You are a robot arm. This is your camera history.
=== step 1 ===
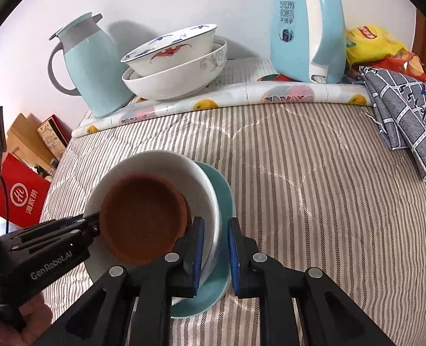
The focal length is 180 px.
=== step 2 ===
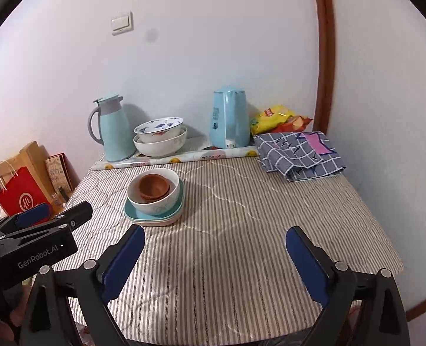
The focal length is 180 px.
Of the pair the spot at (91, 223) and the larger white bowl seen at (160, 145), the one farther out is the larger white bowl seen at (160, 145).
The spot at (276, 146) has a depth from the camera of 530 millimeters.
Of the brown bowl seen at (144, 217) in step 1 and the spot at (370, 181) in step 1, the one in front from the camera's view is the brown bowl seen at (144, 217) in step 1.
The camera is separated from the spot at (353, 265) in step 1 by 121 millimeters.
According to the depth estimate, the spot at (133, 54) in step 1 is 281 millimeters from the camera.
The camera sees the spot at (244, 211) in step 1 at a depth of 179 millimeters.
